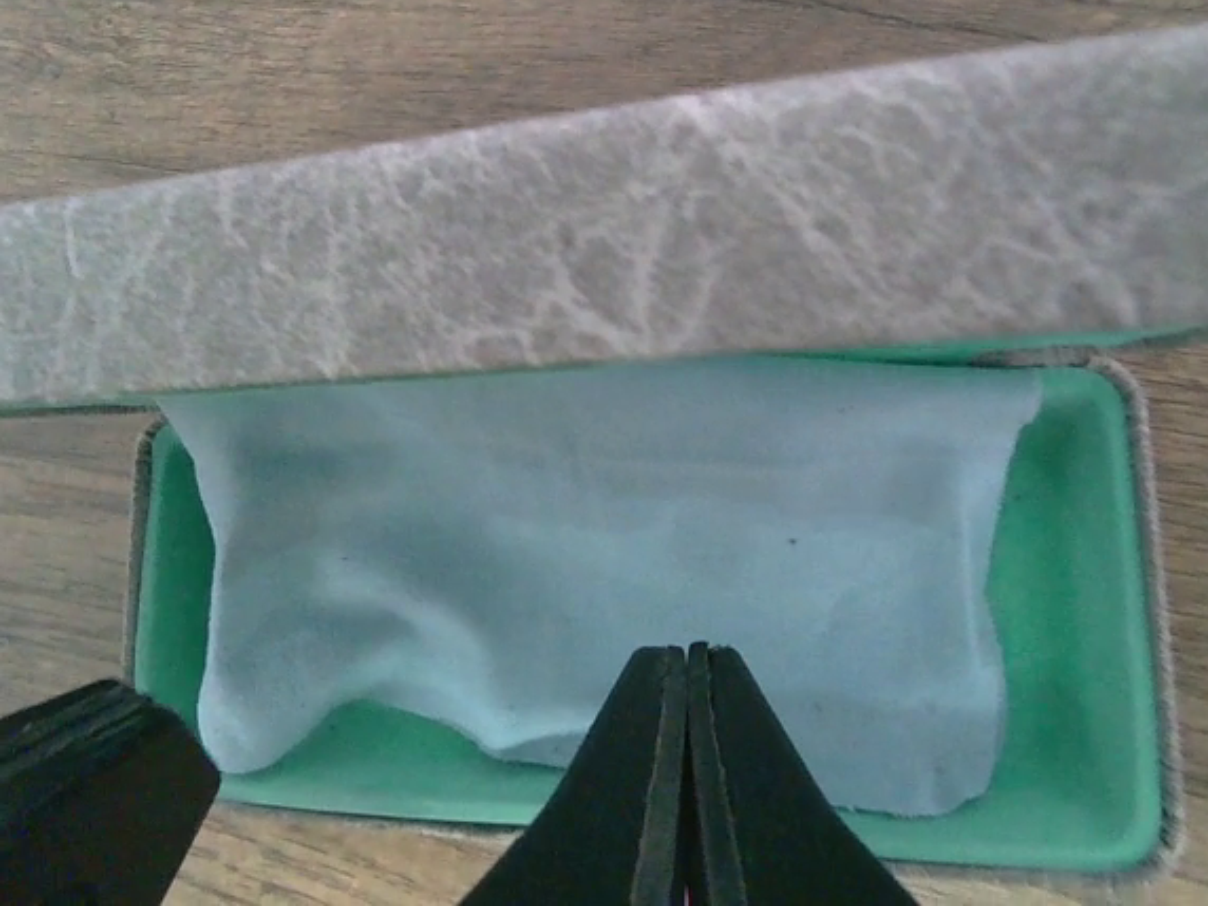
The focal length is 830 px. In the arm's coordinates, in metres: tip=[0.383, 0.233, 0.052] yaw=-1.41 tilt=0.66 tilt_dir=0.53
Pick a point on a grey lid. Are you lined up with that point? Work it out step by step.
Grey lid: pixel (1143, 182)
Spot straight below the gripper: (685, 696)
Offset right in the picture ≈ 0.039 m
Offset up in the picture ≈ 0.036 m
Picture right, in the arm's axes = (cos(yaw), sin(yaw)) = (cos(-1.41), sin(-1.41)) = (0.160, -0.987)
Picture up, in the arm's axes = (-sin(yaw), cos(yaw)) = (0.987, 0.160)
Move = offset right × picture right + offset up × picture up = 0.039 × (0.160, -0.987) + 0.036 × (0.987, 0.160) = (0.042, -0.033) m
Target = tip + move = (0.383, 0.233) + (0.042, -0.033) = (0.425, 0.200) m
Length of the move = √(0.042² + (-0.033)²) = 0.053 m
Lined up (within 0.02 m)? 0.053 ≥ 0.02, so no
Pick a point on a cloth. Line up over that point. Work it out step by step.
Cloth: pixel (457, 552)
Spot straight below the gripper: (685, 696)
Offset right in the picture ≈ -0.043 m
Offset up in the picture ≈ 0.016 m
Picture right, in the arm's axes = (cos(yaw), sin(yaw)) = (cos(-1.41), sin(-1.41)) = (0.160, -0.987)
Picture up, in the arm's axes = (-sin(yaw), cos(yaw)) = (0.987, 0.160)
Move = offset right × picture right + offset up × picture up = -0.043 × (0.160, -0.987) + 0.016 × (0.987, 0.160) = (0.009, 0.045) m
Target = tip + move = (0.383, 0.233) + (0.009, 0.045) = (0.392, 0.278) m
Length of the move = √(0.009² + 0.045²) = 0.046 m
Lined up already (within 0.02 m)? 0.046 ≥ 0.02, so no
